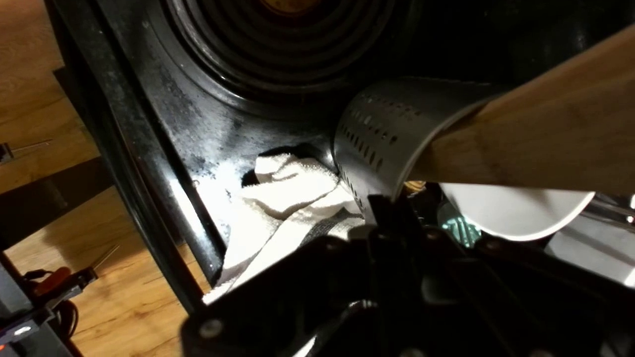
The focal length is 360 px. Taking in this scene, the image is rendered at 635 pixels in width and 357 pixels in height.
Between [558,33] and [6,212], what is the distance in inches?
30.65

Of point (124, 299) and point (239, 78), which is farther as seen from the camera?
point (124, 299)

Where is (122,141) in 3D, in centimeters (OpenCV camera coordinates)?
(-20.4, -4.0, 37.6)

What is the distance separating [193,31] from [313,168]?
0.144 m

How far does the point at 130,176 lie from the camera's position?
0.381 m

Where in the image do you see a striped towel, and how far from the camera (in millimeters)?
(287, 208), 307 millimeters

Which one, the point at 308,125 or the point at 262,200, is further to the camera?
the point at 308,125

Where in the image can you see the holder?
(381,134)

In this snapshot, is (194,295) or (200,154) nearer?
(200,154)

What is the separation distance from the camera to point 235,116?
0.314 m

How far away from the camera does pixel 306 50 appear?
0.999 feet

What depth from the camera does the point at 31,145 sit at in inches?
43.65

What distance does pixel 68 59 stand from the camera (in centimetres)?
33.7

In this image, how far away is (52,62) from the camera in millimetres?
1081

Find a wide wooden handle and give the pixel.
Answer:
(535, 129)

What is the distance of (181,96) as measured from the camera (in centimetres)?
30.5

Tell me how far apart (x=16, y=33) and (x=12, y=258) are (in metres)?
0.704

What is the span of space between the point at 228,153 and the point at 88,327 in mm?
1326

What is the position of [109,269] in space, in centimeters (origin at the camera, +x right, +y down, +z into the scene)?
(-72.1, 31.0, 124.6)

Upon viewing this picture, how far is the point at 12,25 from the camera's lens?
3.414 ft
